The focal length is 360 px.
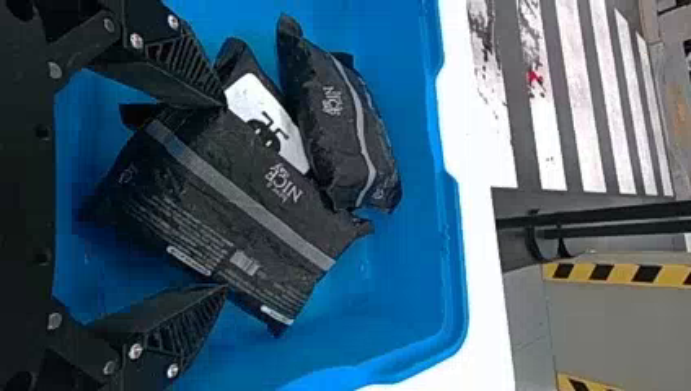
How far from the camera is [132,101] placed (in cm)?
19.8

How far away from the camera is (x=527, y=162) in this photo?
2189 mm

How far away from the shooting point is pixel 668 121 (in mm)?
4500

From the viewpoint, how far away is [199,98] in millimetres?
160

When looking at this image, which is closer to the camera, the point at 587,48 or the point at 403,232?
the point at 403,232

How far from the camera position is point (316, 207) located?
0.675ft

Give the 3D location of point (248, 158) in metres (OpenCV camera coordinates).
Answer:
(-0.053, -0.018, 0.184)

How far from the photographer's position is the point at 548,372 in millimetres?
2020

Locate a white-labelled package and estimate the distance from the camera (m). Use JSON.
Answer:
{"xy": [268, 123], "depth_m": 0.210}

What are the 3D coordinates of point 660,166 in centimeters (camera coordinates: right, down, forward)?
(381.4, -33.5, 431.0)

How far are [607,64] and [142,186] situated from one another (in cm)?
445.7

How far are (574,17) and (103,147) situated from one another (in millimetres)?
3925

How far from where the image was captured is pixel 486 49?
2.06 m

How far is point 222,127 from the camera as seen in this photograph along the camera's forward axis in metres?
0.17

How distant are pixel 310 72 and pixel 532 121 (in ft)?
8.04

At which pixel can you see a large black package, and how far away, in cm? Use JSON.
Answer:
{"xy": [237, 204], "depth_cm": 18.1}

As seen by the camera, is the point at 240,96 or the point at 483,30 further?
the point at 483,30

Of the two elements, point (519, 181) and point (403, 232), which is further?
point (519, 181)

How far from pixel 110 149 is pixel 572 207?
2.92 meters
